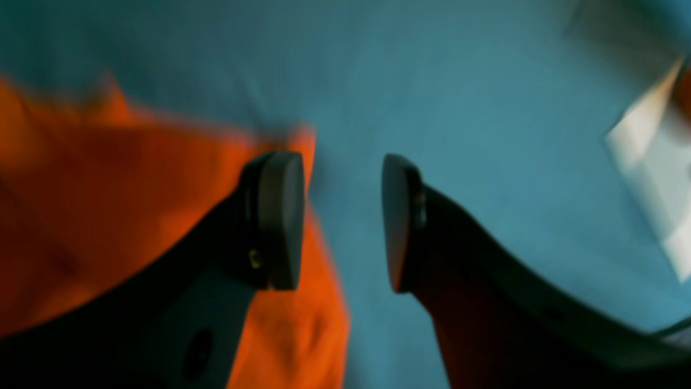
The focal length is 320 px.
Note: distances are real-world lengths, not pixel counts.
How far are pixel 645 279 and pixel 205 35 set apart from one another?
1.138ft

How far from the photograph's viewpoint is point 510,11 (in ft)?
0.687

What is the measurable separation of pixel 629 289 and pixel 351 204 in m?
0.221

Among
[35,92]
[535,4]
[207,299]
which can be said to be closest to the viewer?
[207,299]

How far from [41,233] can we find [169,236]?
62mm

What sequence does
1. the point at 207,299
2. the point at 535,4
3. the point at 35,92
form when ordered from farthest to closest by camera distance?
the point at 535,4 → the point at 35,92 → the point at 207,299

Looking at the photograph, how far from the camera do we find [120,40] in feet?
0.546

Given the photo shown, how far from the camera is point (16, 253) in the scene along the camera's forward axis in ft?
0.519

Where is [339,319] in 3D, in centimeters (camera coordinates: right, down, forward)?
(-0.4, 7.7, 19.6)

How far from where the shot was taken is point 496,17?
20.7 cm

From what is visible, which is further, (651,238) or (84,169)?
(651,238)

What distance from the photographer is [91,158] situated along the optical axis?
16.5 centimetres

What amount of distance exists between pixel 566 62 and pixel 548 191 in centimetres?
9.0

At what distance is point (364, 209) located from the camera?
198 mm

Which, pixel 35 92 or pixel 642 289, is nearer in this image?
pixel 35 92

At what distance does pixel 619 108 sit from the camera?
0.231m

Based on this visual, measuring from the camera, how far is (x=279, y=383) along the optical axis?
0.190 meters

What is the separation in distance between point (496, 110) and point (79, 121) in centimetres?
24.4

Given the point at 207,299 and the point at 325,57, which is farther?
the point at 325,57

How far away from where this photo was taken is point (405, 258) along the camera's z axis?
87mm

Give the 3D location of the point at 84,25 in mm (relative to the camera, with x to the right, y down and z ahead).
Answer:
(-137, -89, 163)

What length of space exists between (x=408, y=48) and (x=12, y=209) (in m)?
0.234

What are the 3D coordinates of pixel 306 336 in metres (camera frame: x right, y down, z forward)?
(-0.024, 0.086, 0.193)
